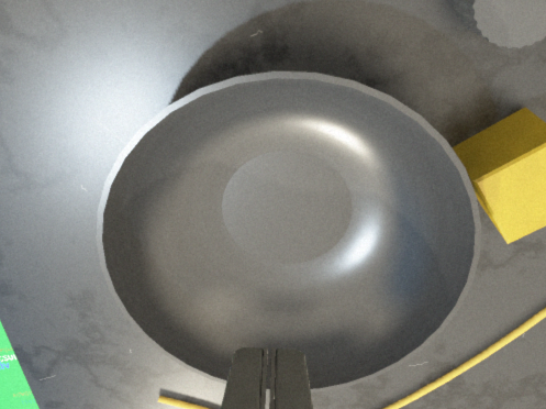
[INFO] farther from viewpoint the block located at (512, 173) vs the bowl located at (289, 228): the bowl
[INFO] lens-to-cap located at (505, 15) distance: 8.8 inches
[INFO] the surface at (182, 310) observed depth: 12.3 inches
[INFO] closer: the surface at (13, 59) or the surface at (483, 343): the surface at (13, 59)
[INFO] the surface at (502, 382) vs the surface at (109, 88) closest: the surface at (109, 88)
